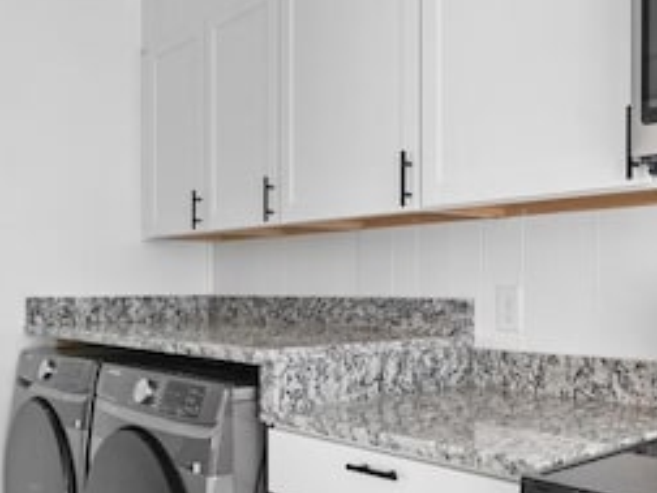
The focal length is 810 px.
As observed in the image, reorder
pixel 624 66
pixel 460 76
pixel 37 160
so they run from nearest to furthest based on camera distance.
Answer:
pixel 624 66 → pixel 460 76 → pixel 37 160

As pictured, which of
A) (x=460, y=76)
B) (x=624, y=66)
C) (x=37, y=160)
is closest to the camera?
(x=624, y=66)

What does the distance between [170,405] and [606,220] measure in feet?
3.54

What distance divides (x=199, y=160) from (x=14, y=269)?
0.77m

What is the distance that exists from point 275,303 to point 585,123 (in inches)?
63.3

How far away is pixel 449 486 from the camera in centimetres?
136

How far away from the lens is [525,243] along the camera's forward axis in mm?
2012

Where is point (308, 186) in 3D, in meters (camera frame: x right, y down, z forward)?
(-0.05, -0.16, 2.24)

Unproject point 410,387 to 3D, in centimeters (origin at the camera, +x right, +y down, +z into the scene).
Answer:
(20, 34, 195)

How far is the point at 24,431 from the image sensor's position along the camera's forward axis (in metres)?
2.61

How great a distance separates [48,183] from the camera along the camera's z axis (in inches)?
118

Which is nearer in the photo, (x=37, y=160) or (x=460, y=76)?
(x=460, y=76)

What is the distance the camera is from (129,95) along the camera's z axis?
10.5ft

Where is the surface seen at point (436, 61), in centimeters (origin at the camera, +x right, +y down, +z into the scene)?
(25, -41, 183)

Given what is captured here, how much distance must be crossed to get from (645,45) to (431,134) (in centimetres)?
58

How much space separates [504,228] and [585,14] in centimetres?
67

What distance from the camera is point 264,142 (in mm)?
2436

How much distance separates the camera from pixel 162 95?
9.93 feet

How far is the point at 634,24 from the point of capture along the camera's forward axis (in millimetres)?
1366

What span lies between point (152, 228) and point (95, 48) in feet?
2.30

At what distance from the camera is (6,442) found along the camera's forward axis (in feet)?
9.17

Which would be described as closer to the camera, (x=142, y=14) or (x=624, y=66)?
(x=624, y=66)
